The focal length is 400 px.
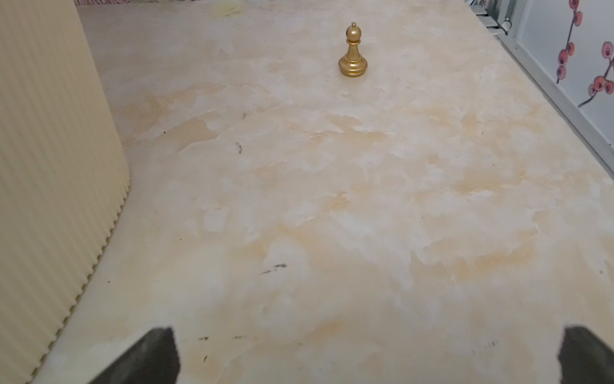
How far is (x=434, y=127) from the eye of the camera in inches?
11.55

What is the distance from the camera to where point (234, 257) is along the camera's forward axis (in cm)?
23.3

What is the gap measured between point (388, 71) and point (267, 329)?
0.231 m

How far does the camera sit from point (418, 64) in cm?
34.8

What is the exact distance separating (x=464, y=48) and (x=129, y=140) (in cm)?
30.4

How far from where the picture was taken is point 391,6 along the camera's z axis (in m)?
0.423

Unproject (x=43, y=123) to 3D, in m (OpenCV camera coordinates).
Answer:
(-0.108, -0.028, 0.182)

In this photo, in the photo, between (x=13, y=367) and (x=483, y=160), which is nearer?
(x=13, y=367)

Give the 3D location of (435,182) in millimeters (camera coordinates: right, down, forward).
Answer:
(88, -7, 259)

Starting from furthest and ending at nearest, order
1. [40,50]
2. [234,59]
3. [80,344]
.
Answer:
[234,59] > [80,344] > [40,50]

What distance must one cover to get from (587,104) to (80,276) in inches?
17.29

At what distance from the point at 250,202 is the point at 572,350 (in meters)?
0.194

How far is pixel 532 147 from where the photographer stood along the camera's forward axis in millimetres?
274

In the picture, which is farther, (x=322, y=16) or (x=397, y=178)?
(x=322, y=16)

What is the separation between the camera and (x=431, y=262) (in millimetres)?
220

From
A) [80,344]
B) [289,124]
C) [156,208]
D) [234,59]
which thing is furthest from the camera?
[234,59]

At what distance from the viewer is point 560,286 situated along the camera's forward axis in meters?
0.206

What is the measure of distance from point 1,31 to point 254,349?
0.156 metres

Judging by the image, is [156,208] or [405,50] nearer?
[156,208]

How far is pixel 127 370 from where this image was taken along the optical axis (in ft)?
0.296

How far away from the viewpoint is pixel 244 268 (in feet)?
0.750

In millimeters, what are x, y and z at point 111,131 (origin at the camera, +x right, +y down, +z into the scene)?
(-111, -35, 246)

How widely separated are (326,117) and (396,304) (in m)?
0.149
